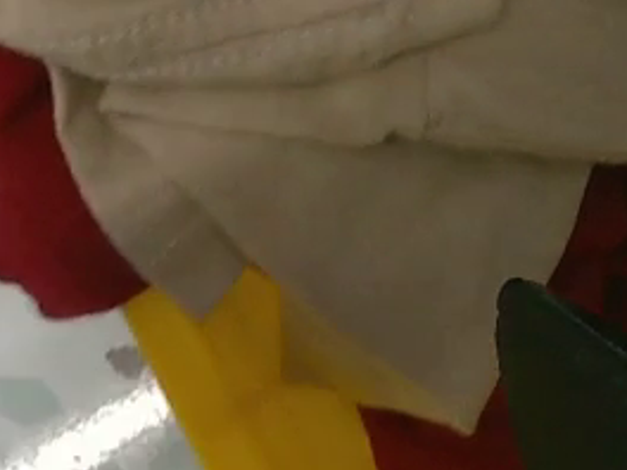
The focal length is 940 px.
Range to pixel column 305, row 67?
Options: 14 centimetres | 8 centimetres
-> 14 centimetres
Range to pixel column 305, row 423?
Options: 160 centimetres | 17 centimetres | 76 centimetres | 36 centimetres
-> 17 centimetres
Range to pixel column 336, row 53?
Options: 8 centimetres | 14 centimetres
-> 14 centimetres
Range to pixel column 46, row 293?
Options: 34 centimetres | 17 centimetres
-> 17 centimetres
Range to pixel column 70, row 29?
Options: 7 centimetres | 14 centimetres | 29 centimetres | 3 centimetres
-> 14 centimetres
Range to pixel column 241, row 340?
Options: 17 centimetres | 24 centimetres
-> 17 centimetres
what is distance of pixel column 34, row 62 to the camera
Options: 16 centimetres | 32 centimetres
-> 16 centimetres
